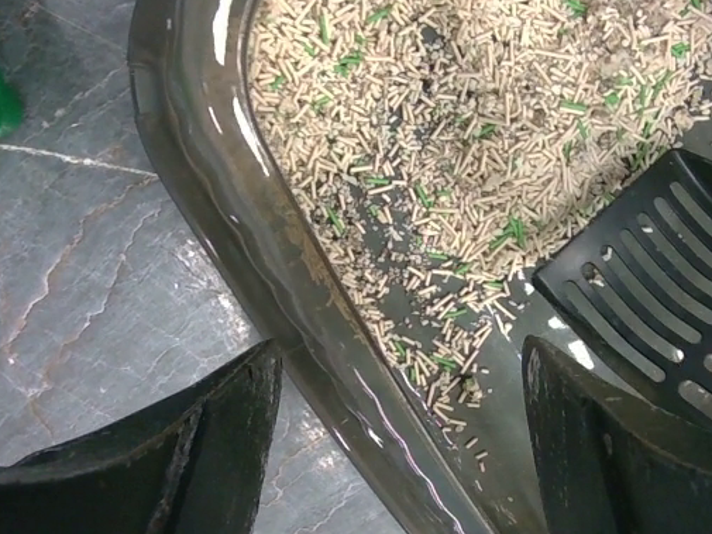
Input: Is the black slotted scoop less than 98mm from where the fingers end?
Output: No
